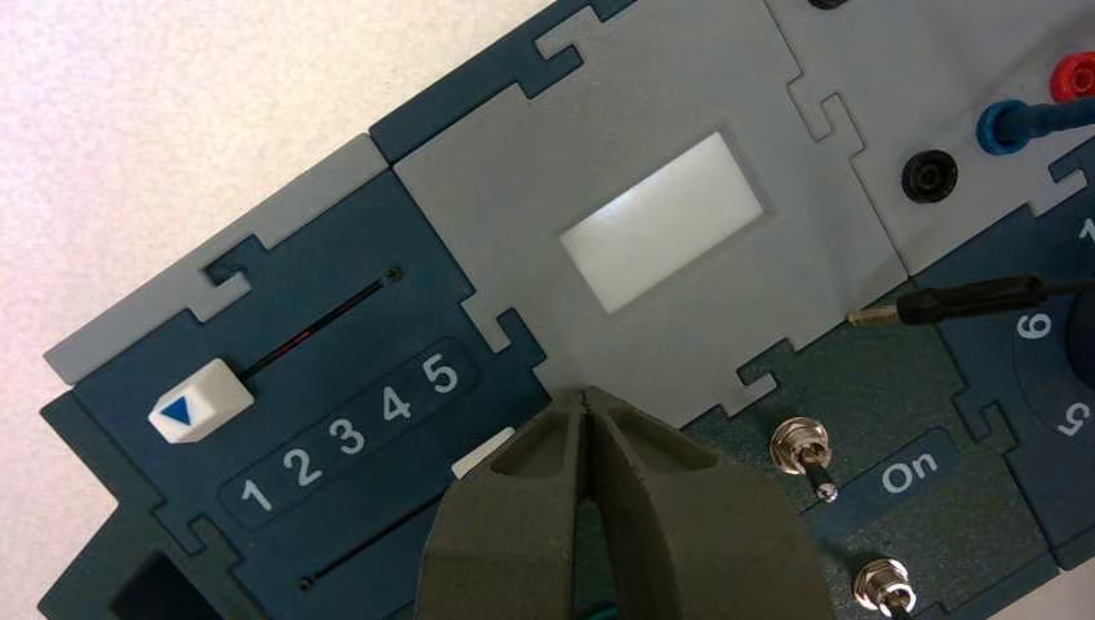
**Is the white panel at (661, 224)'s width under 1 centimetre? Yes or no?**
no

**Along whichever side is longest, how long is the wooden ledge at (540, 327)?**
There isn't a wooden ledge in this view.

